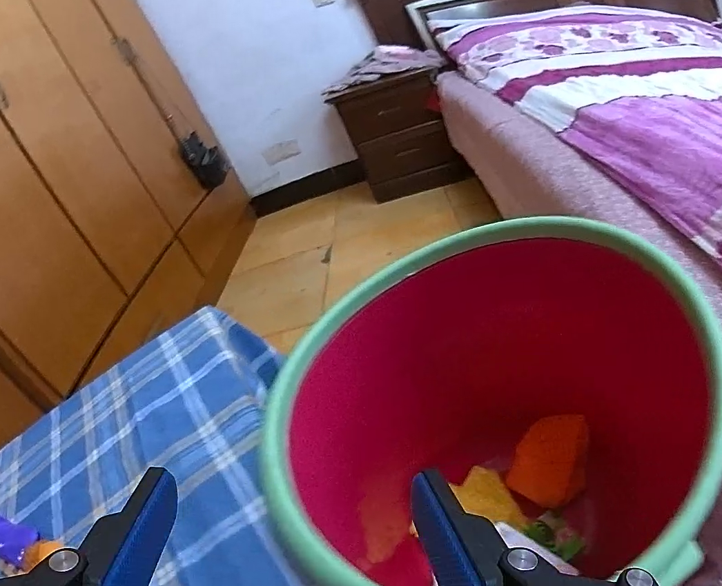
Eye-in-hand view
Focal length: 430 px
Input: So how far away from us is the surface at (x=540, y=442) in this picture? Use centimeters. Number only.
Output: 34.8
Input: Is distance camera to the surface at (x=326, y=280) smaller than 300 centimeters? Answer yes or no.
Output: yes
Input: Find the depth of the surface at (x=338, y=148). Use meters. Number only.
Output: 2.079
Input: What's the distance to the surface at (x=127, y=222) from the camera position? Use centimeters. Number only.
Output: 118.9
